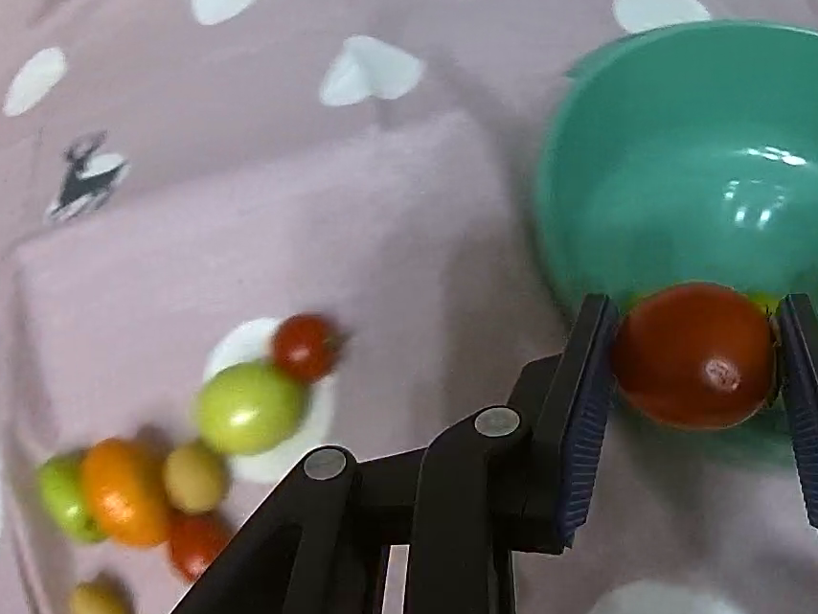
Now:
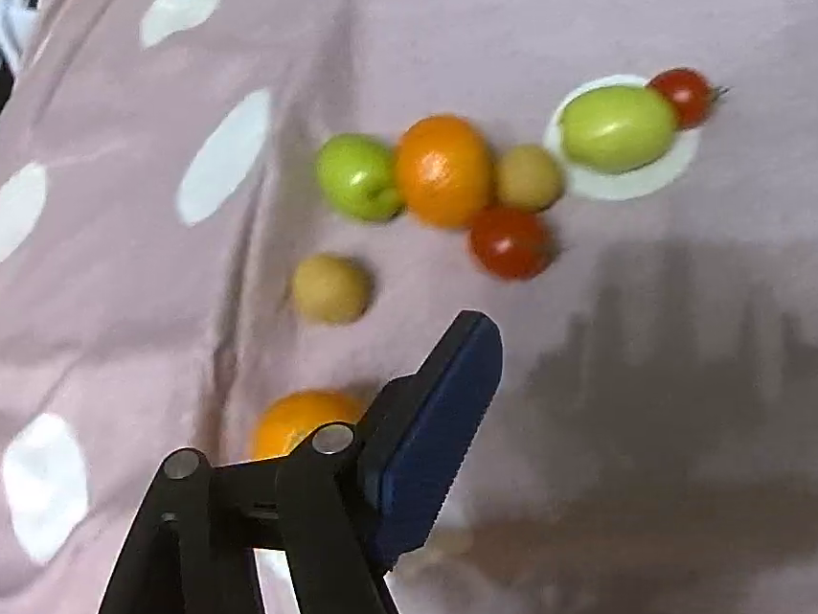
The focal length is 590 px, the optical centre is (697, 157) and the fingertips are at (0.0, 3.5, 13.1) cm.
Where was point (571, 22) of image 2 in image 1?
[199, 263]
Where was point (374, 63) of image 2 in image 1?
[54, 353]
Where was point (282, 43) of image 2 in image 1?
out of view
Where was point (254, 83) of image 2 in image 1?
out of view
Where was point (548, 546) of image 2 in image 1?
out of view
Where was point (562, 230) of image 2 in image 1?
[242, 520]
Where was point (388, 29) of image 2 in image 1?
[54, 309]
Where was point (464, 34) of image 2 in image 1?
[114, 299]
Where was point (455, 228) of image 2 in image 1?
[157, 544]
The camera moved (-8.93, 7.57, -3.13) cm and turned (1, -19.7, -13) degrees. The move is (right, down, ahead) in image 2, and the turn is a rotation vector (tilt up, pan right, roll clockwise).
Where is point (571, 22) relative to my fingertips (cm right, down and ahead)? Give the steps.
Match in image 1: (199, 263)
Lens distortion: large, but it has little effect on this depth
With the camera's turn undone = (199, 263) rotated by (-1, 19.7, 13) degrees = (466, 179)
Shift in y = 179 - 22 = 157 px
Pixels from centre = 179 - 157 = 22 px
Depth = (focal length × move down - pixels from centre × move ahead) / shift = (590 × 7.57 - 22 × (-3.13)) / 157 = (4466.3 - (-68.86)) / 157 = 4535.16 / 157 = 28.9 cm
Right of the camera ≈ -6.4 cm
Down from the camera ≈ -6.9 cm
From the fingertips = (right, down, depth) - fingertips = (-6.4, -6.9, 28.9) - (0.0, 3.5, 13.1) = (-6.4, -10.4, 15.8) cm
Between the fingers? no
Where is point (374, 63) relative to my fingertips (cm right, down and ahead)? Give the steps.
Match in image 1: (54, 353)
Lens distortion: too large to triangulate
Estimated depth ≈ 25.6 cm
Right of the camera ≈ -15.8 cm
Down from the camera ≈ -4.6 cm
From the fingertips = (right, down, depth) - fingertips = (-15.8, -4.6, 25.6) - (0.0, 3.5, 13.1) = (-15.8, -8.1, 12.5) cm
Between the fingers? no
